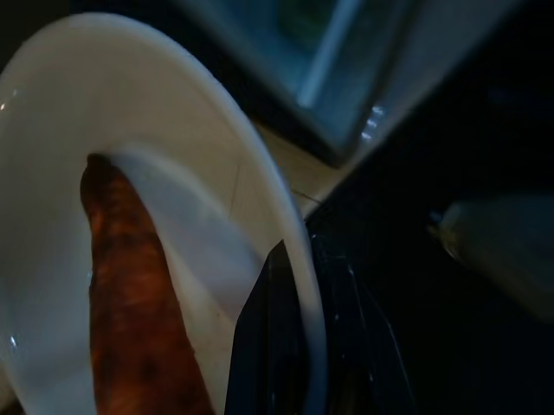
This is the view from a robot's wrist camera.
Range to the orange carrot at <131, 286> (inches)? Somewhere near 4.6 inches.
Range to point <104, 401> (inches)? Somewhere near 4.0 inches.
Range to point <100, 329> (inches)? Somewhere near 4.4 inches.
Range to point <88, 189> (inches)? Somewhere near 5.3 inches.
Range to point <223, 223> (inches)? Somewhere near 5.0 inches.
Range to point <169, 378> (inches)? Somewhere near 4.2 inches.
